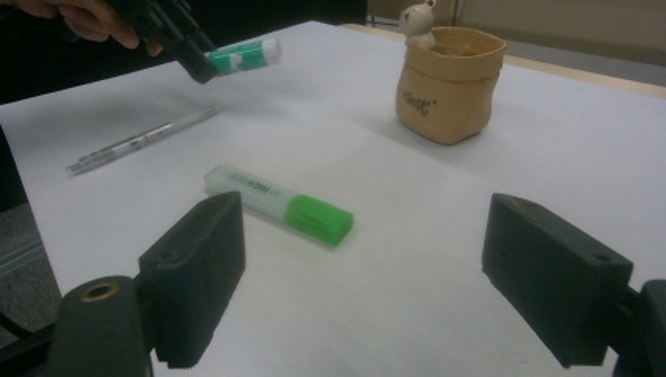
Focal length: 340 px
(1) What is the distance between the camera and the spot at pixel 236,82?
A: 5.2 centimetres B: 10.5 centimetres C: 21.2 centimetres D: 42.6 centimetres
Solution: D
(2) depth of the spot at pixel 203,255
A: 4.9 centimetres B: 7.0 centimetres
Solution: B
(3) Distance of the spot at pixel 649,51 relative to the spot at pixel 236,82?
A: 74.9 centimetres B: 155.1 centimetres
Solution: B
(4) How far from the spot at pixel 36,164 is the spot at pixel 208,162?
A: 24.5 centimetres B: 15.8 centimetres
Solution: B
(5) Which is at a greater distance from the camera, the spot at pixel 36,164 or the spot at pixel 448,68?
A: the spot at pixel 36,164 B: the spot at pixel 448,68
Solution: A
